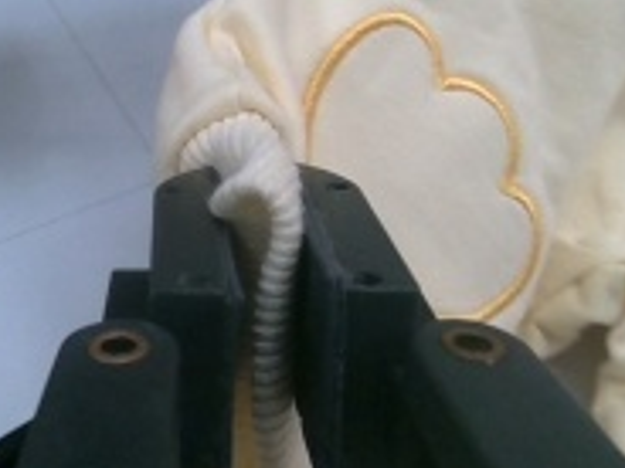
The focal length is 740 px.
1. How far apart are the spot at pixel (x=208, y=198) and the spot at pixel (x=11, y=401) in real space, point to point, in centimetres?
13.3cm
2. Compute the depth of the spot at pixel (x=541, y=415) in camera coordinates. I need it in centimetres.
6.6cm
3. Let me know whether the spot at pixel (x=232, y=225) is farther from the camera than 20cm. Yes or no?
no
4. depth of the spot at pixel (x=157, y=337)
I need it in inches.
2.8in
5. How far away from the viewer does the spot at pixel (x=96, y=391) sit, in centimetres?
6.4cm
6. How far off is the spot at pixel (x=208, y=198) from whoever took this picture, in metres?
0.098m
